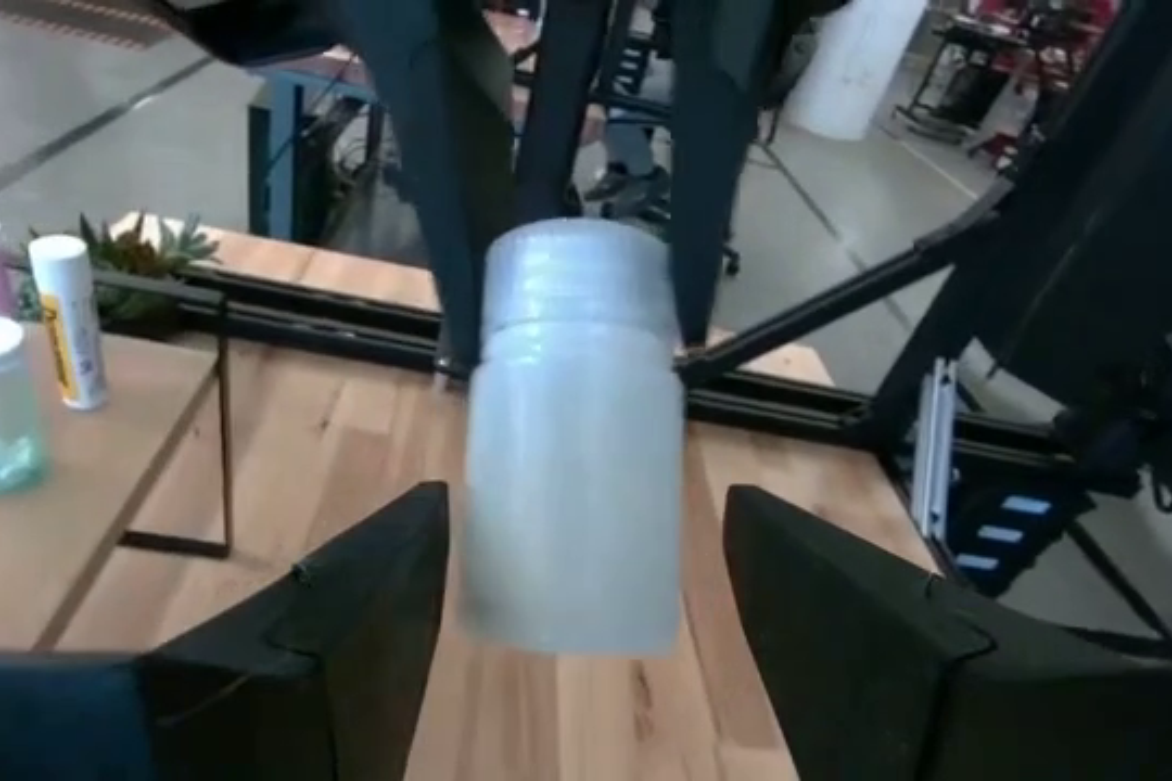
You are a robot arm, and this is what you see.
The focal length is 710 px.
the bigger white bottle at (578, 421) depth from viewpoint = 4 inches
